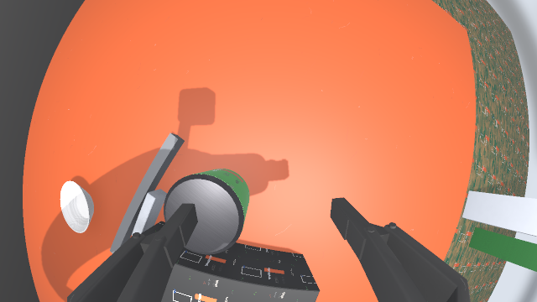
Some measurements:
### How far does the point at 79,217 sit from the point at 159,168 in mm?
226

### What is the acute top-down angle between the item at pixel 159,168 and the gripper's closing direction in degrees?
53

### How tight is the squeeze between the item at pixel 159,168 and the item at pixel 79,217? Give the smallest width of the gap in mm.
53

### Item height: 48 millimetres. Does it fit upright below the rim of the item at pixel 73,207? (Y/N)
N

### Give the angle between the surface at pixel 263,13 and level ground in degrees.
0

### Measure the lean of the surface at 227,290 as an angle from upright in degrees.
90

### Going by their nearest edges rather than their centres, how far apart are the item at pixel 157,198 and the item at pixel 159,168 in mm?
7

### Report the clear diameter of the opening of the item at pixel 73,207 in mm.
87

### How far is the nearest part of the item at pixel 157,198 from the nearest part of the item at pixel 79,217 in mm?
97

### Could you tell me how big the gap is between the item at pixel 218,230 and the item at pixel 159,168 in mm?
51

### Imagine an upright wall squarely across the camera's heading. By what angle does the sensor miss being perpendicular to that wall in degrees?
3

